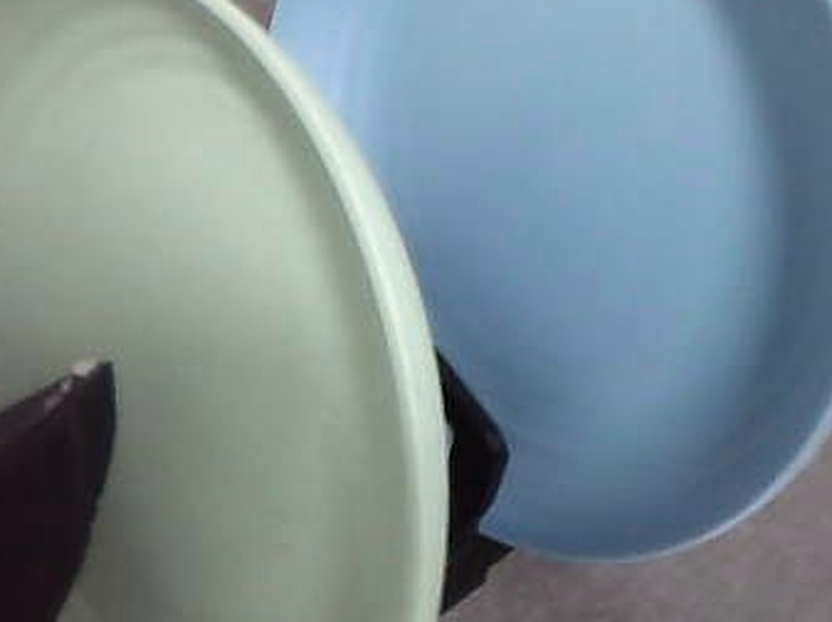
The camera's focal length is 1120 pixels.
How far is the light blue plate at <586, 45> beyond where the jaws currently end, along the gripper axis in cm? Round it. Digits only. 18
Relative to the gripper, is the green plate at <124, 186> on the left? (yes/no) Yes
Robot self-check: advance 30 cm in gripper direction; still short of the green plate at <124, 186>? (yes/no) No
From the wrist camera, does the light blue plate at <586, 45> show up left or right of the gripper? right
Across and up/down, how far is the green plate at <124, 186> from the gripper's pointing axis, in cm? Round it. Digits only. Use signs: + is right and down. [-9, 2]
